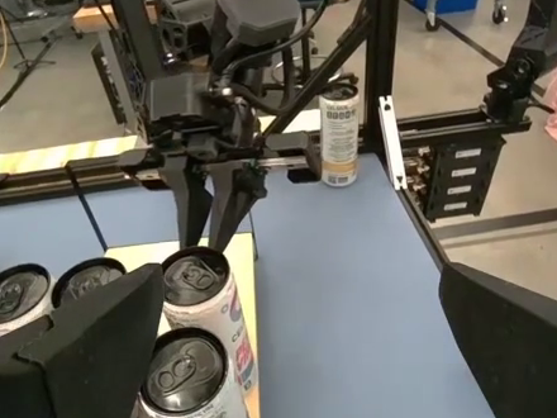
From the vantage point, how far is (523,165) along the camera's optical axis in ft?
7.051

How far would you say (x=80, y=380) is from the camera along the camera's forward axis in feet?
0.217

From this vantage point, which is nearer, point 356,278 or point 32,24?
point 356,278

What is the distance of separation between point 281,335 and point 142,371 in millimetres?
401

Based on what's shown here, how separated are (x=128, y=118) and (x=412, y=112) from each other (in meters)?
1.728

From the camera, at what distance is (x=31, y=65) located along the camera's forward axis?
3.681 meters

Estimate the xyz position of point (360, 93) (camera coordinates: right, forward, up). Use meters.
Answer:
(0.140, 0.711, 0.200)

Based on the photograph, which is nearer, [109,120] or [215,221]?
[215,221]

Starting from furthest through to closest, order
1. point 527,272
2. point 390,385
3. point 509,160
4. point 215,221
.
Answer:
point 509,160 > point 527,272 > point 390,385 > point 215,221

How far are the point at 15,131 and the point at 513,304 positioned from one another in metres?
3.304

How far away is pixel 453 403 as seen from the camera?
40.4 centimetres

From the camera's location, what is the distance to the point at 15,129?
276.8cm

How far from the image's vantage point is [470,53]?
10.556 feet

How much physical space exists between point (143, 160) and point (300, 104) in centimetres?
39.4

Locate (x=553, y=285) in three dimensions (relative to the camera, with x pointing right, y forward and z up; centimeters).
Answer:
(103.7, 156.6, -28.9)

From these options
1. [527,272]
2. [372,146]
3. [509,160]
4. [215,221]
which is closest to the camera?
[215,221]

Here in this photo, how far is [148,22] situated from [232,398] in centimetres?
52.4

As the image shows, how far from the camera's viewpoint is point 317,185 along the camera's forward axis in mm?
690

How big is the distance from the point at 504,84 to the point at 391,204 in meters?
0.331

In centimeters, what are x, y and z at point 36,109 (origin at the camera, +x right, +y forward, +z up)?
(-183.0, 300.4, 75.0)

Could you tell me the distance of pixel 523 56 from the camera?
2.265 ft

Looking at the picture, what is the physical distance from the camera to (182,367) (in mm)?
235

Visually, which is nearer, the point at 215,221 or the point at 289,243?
the point at 215,221
